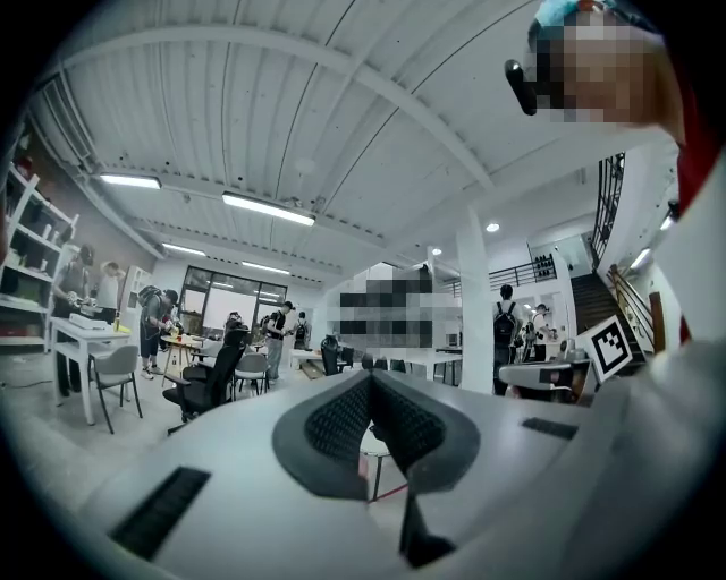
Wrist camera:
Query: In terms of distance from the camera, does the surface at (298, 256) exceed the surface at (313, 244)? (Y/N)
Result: Y
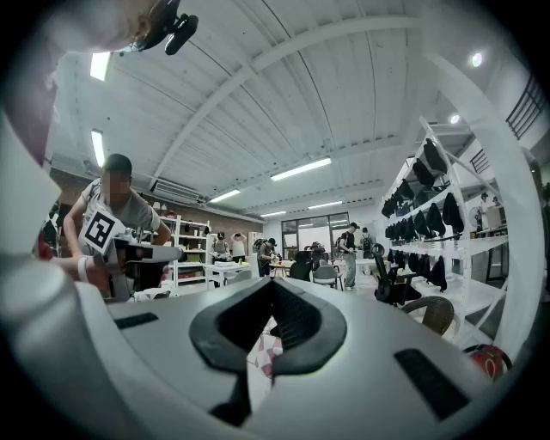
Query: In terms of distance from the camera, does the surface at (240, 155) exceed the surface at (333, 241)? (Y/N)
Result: N
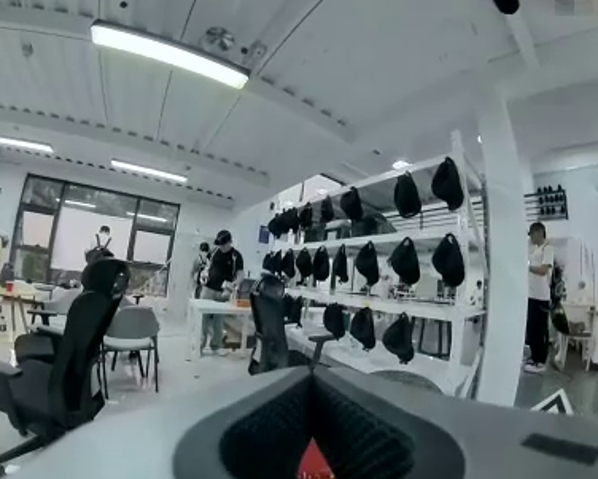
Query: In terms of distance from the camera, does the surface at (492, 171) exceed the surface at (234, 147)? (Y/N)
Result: N
